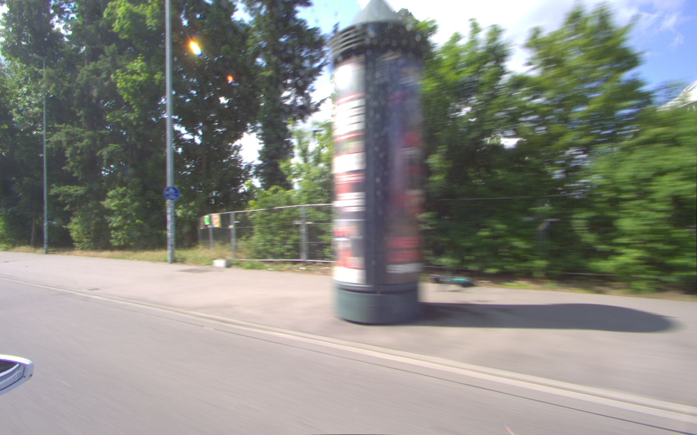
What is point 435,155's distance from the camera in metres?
10.7

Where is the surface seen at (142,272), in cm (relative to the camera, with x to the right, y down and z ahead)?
(-717, 159, 1236)

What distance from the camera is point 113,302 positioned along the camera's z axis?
7.52 meters

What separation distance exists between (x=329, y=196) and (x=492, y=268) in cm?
626

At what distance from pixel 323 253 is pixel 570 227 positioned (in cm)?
730

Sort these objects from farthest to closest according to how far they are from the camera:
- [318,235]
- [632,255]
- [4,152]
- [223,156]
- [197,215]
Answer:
[4,152]
[223,156]
[197,215]
[318,235]
[632,255]

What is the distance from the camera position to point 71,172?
83.6ft

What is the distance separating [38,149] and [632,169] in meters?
32.9

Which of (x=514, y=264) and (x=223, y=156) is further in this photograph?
(x=223, y=156)

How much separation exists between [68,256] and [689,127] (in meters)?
25.7

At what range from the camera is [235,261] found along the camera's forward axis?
43.9 feet

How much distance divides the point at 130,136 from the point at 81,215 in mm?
5722

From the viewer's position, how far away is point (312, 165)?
44.4 feet

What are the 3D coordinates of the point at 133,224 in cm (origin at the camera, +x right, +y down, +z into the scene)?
(-1214, 5, 2008)

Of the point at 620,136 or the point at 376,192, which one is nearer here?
the point at 376,192

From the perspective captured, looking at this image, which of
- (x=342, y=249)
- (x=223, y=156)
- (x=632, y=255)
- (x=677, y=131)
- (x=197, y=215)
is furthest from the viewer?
(x=223, y=156)

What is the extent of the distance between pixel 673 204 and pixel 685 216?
303 mm

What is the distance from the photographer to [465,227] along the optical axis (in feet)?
30.5

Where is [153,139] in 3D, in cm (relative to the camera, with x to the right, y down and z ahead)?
(-1145, -481, 2093)

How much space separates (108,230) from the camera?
2236cm

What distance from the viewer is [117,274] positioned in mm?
11783

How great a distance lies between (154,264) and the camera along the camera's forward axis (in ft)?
48.3
